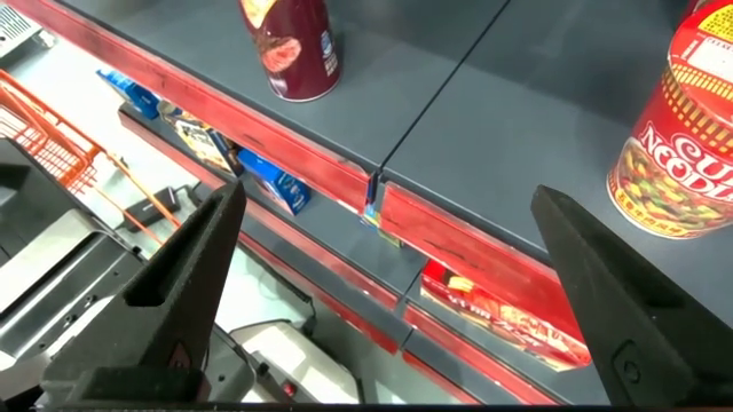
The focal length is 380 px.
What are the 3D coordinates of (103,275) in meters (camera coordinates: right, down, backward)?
(-0.288, 0.075, -0.405)

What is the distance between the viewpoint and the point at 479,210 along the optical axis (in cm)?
26.4

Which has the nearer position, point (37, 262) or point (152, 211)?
point (37, 262)

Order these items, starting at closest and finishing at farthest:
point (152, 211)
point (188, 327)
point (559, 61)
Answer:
point (188, 327) < point (559, 61) < point (152, 211)

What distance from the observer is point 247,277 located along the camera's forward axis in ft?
3.710

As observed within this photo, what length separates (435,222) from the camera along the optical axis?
270mm

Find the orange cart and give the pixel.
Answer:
(46, 126)

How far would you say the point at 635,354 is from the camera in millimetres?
78

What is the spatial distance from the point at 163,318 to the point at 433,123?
0.863 feet

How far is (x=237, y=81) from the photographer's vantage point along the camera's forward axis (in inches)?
13.96

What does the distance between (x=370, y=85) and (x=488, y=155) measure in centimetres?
12.0

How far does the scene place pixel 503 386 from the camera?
0.617 m

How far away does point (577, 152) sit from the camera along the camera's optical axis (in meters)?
0.275

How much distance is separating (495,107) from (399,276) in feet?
1.376

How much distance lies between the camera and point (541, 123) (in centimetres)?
29.0

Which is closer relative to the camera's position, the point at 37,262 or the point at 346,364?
the point at 37,262

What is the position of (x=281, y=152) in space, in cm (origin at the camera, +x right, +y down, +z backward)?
(-7.8, -4.8, -33.7)

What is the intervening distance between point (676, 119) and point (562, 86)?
0.458 ft
